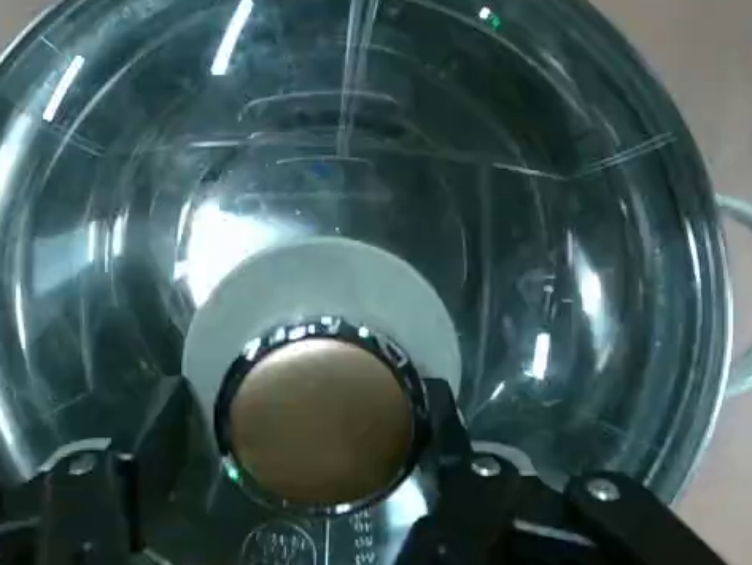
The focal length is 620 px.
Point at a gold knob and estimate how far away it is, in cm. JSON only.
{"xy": [321, 430], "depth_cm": 12.5}
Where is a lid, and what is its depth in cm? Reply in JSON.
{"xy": [279, 85], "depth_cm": 17.9}
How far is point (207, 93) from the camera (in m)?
0.180
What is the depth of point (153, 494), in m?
0.123
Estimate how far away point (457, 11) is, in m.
0.172
